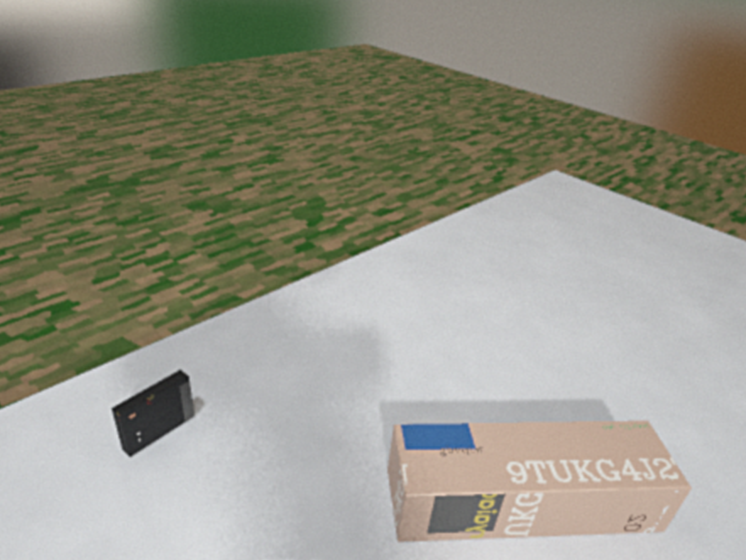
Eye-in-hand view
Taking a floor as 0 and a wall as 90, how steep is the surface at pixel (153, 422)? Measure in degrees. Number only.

90

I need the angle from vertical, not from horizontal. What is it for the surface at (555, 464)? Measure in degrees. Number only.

90

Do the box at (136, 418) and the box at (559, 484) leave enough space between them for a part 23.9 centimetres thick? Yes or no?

No

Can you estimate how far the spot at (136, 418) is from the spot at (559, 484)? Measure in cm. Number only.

26.8

